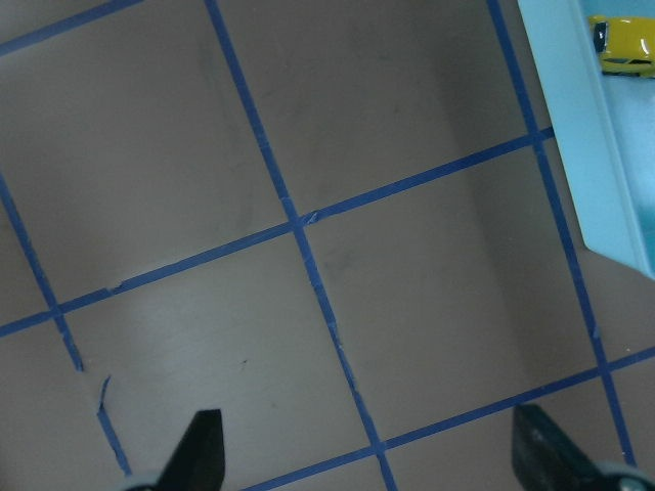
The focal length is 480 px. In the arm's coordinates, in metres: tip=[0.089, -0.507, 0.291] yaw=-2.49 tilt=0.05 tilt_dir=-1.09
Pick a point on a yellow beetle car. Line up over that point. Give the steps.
Yellow beetle car: pixel (624, 40)
Going straight down, the gripper lands at: (340, 287)
Offset right in the image ~ 0.237 m
Offset up in the image ~ 0.210 m
Image right, in the arm's axes = (cos(yaw), sin(yaw)) = (cos(-2.49), sin(-2.49)) = (-0.795, -0.606)
Image up, in the arm's axes = (-sin(yaw), cos(yaw)) = (0.606, -0.795)
Move = offset right * image right + offset up * image up = 0.237 * (-0.795, -0.606) + 0.210 * (0.606, -0.795) = (-0.061, -0.311) m
Target = tip + move = (0.089, -0.507) + (-0.061, -0.311) = (0.028, -0.818) m
Length of the move = sqrt((-0.061)**2 + (-0.311)**2) = 0.317 m
Lined up to begin with (within 0.02 m)? 0.317 >= 0.02, so no
